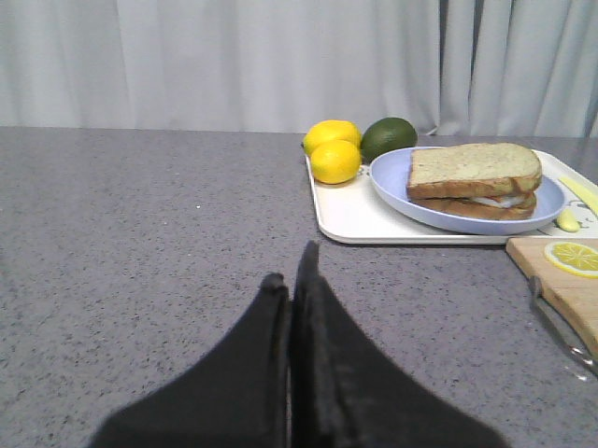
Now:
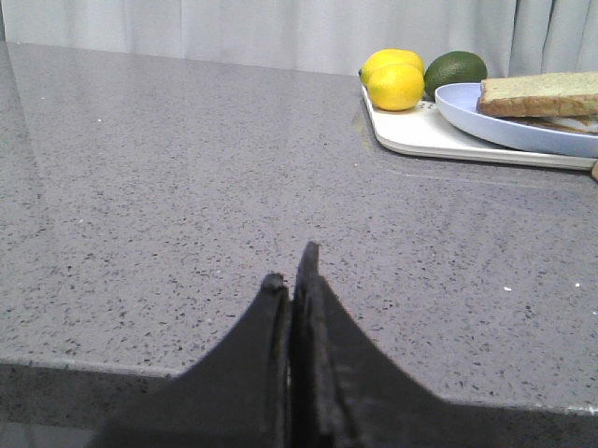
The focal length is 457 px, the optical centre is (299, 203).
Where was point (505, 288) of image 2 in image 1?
hidden
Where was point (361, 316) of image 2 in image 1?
out of view
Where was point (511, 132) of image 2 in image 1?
[434, 217]
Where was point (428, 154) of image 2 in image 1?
[364, 243]
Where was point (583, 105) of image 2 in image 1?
[494, 188]
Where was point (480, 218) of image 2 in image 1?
[407, 321]
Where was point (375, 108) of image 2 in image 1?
[317, 183]
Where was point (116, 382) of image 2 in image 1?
out of view
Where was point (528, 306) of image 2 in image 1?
hidden
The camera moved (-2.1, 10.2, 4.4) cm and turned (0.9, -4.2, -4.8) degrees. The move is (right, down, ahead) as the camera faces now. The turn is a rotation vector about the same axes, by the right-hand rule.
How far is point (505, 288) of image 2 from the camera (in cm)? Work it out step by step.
Match in image 1: hidden, so can't triangulate
Depth by eye ≈ 25.5 cm
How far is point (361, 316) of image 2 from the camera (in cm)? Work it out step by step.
Match in image 1: out of view, so can't triangulate
Depth by eye ≈ 22.5 cm
